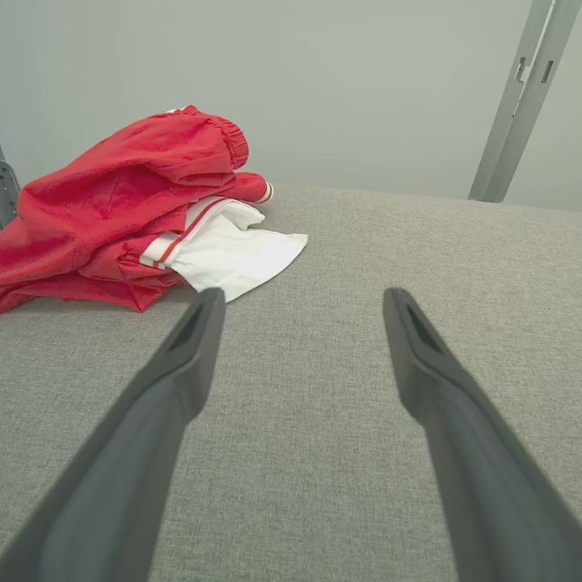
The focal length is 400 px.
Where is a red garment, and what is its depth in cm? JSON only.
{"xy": [99, 207], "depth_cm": 27.6}
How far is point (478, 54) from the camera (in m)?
0.655
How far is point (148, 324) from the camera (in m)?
0.284
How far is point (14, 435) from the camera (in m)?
0.219
